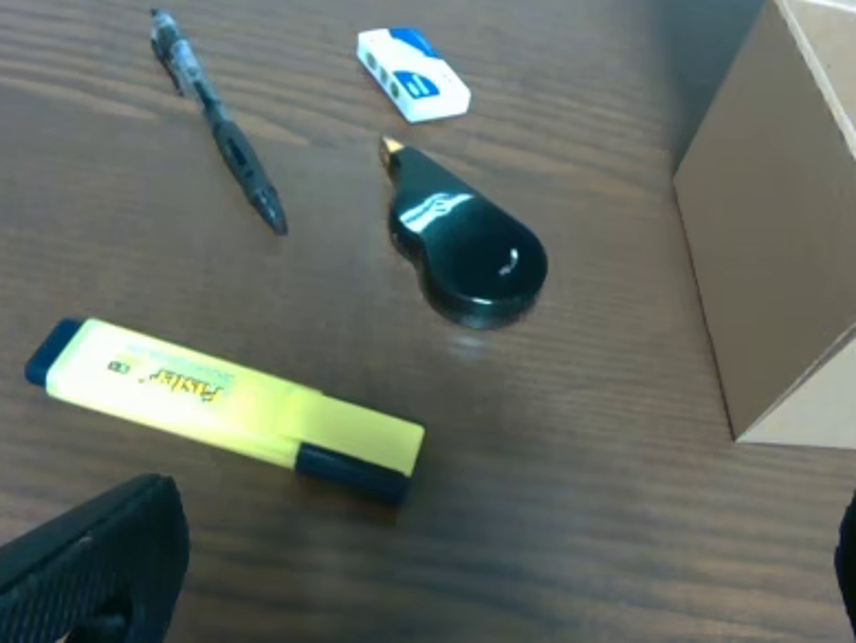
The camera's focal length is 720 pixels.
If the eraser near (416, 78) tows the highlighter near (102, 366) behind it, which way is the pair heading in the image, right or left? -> right
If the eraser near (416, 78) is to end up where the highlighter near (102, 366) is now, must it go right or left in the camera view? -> left
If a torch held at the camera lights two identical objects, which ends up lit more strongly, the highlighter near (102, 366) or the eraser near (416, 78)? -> the highlighter
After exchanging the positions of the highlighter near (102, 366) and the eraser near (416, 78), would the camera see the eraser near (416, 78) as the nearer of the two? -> yes
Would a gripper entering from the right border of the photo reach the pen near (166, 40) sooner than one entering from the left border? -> no
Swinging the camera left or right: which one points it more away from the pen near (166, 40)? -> right
